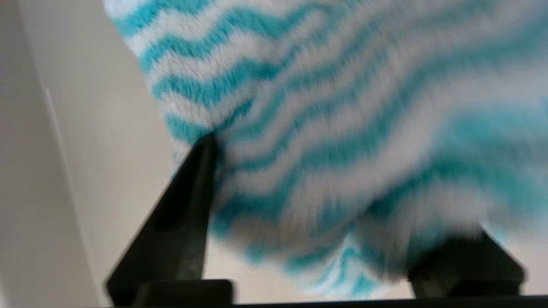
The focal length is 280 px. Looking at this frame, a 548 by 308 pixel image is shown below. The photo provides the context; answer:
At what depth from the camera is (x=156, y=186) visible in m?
0.181

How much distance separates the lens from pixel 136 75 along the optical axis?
0.162 metres

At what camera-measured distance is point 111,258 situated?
0.193 m

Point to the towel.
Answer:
[343,106]

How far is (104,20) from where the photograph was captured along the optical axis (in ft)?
0.499

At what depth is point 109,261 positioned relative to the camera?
193 mm
